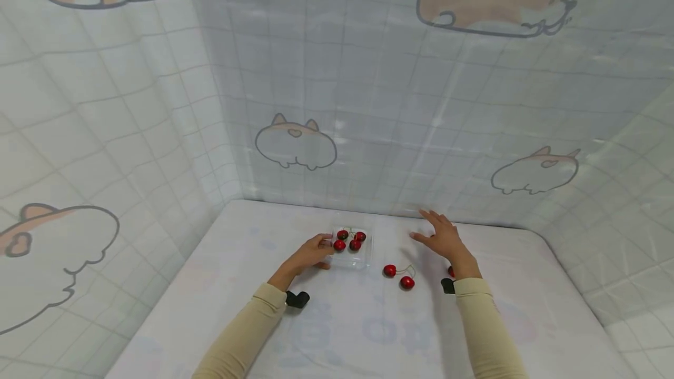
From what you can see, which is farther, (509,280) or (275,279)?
(509,280)

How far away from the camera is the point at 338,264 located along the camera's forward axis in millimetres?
635

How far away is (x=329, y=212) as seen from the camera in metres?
0.758

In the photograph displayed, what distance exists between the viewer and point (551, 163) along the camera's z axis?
1.904 feet

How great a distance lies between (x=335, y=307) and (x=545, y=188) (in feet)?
2.082

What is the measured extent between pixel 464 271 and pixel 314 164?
0.443 meters

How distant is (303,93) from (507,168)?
526 mm

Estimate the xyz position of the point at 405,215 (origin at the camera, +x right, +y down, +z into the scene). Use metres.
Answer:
(0.191, 0.092, 0.781)

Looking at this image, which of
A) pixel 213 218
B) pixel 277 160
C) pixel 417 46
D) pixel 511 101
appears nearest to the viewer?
pixel 417 46

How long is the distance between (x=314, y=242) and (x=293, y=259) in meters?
0.074

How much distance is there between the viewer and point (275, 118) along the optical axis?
56.8cm

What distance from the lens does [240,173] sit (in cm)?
73.2

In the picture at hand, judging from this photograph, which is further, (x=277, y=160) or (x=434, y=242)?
(x=277, y=160)

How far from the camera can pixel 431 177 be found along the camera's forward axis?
2.113 feet

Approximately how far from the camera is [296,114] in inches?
21.85

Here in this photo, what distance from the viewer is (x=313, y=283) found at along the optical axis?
0.596 metres

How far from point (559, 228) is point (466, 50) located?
0.623 m

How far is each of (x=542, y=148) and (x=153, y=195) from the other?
2.779 feet

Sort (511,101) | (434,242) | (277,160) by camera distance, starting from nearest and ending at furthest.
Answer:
(511,101)
(434,242)
(277,160)

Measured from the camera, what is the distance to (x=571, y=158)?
22.46 inches

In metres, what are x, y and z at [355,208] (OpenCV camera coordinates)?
(0.030, 0.064, 0.770)

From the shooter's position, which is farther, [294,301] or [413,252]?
[413,252]

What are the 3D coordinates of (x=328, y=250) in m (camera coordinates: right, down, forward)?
(-0.043, 0.166, 0.598)
